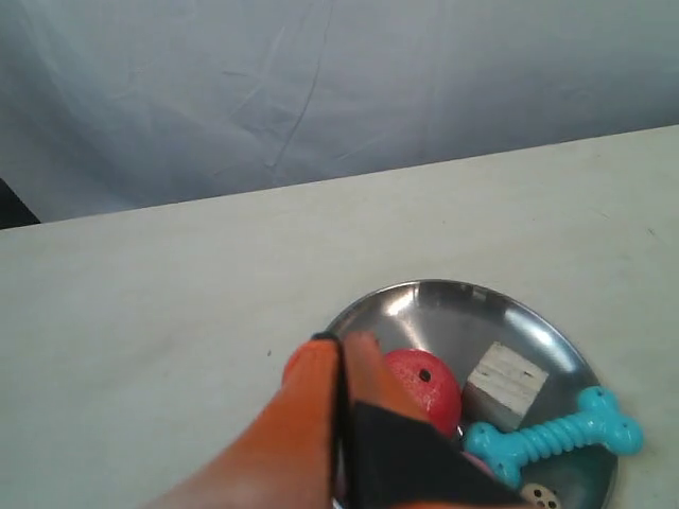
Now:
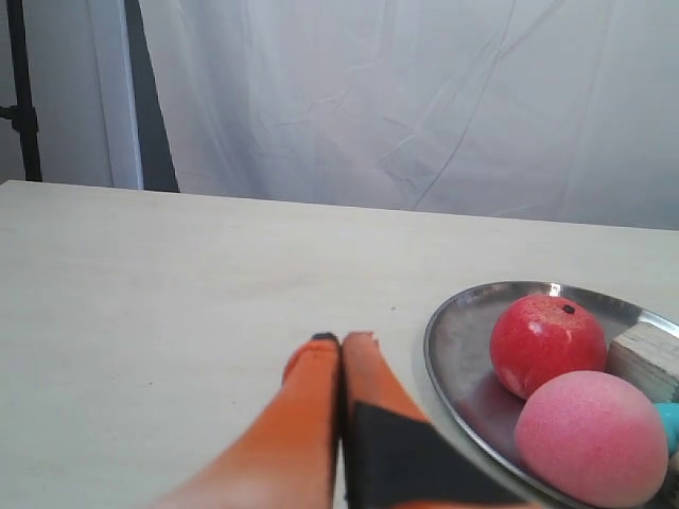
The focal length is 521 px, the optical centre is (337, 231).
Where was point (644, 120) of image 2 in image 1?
[499, 27]
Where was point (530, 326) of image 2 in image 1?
hidden
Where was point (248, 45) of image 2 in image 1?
[26, 20]
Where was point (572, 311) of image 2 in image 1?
[428, 378]
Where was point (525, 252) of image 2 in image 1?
[393, 225]
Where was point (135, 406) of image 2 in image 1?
out of view
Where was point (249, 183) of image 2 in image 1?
[89, 166]
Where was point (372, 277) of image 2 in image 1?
[245, 311]
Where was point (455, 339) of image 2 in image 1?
hidden
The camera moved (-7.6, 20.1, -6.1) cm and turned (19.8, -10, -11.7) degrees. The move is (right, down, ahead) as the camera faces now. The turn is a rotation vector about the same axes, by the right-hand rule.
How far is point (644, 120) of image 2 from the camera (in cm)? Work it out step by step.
Same point in image 1: (499, 27)
Lens distortion: small
Corrected for the turn = (499, 27) rotated by (-19.8, 10, 11.7) degrees = (613, 254)
Parallax in y = 254 - 120 = 134 px
Pixels from centre = 254 - 231 = 23 px
Depth = (focal length * move down - pixels from centre * move ahead) / parallax = (521 * 20.1 - 23 * (-6.1)) / 134 = (10472.1 - (-140.3)) / 134 = 10612.4 / 134 = 79.2 cm
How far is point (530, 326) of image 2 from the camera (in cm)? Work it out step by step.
Same point in image 1: hidden, so can't triangulate
Depth ≈ 38.4 cm
